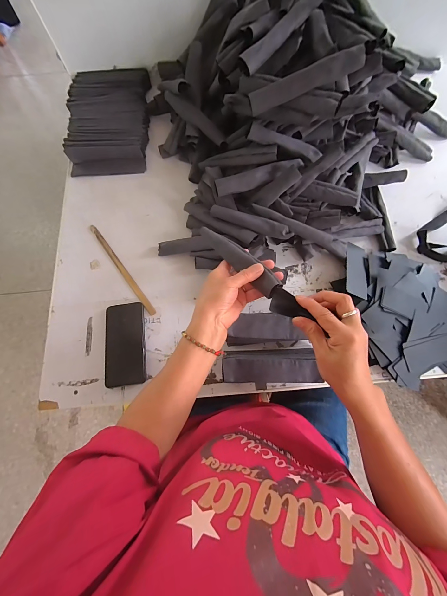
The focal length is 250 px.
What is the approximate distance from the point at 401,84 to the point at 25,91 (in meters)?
2.509

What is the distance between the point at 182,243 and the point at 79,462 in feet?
1.369

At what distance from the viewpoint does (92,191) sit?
0.635 m

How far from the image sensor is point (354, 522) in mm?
234

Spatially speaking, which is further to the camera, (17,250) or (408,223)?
(17,250)

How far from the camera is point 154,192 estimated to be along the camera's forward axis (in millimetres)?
630

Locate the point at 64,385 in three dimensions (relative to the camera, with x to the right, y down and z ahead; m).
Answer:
(-0.314, 0.174, 0.497)

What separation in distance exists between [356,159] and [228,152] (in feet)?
0.946

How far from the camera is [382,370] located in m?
0.498

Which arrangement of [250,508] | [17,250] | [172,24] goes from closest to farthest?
1. [250,508]
2. [172,24]
3. [17,250]

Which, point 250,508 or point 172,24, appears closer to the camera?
point 250,508

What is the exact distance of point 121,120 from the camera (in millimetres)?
625

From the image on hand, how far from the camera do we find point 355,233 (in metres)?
0.556

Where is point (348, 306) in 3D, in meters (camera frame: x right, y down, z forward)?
(0.159, 0.010, 0.320)

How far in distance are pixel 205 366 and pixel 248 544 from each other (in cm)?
19.3

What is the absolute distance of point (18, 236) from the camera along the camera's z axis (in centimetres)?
149.3

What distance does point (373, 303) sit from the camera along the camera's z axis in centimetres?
49.0

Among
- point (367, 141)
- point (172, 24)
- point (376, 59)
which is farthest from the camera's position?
point (172, 24)

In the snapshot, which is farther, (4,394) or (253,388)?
(4,394)

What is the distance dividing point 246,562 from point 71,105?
951mm

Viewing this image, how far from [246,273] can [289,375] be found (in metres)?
0.219

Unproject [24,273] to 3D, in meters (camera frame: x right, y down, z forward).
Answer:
(-1.124, -0.139, 1.419)

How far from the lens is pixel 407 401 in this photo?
118.3 cm
